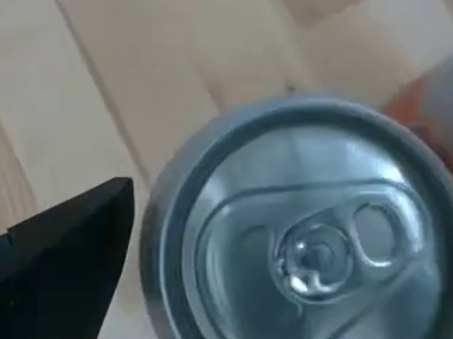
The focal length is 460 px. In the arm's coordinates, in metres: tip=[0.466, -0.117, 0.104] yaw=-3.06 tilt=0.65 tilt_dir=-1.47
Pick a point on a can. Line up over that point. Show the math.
Can: pixel (307, 235)
Where the gripper would land: (286, 203)
Error right in the picture ≈ 0.002 m
Error up in the picture ≈ -0.009 m
Picture right, in the arm's axes = (cos(yaw), sin(yaw)) = (cos(-3.06), sin(-3.06)) = (-0.997, -0.082)
Picture up, in the arm's axes = (-sin(yaw), cos(yaw)) = (0.082, -0.997)
Move = error right * picture right + error up * picture up = 0.002 * (-0.997, -0.082) + (-0.009) * (0.082, -0.997) = (-0.003, 0.009) m
Target = tip + move = (0.466, -0.117) + (-0.003, 0.009) = (0.463, -0.108) m
Distance to move = sqrt((-0.003)^2 + 0.009^2) = 0.009 m
Lined up before the move (within 0.02 m)? 0.009 < 0.02, so yes
